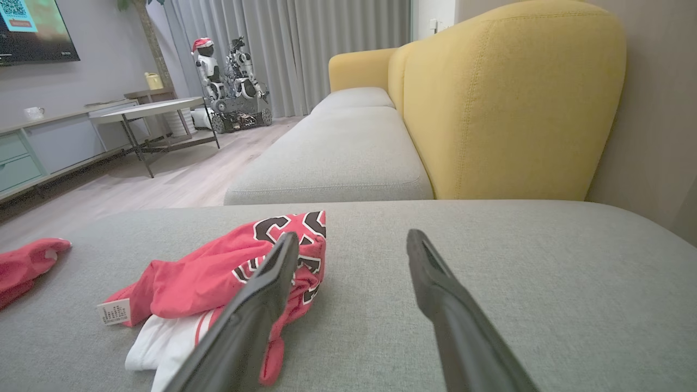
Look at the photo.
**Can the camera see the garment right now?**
yes

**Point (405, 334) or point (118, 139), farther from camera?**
Point (118, 139) is more distant.

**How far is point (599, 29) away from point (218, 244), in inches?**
It comes to 26.8in.

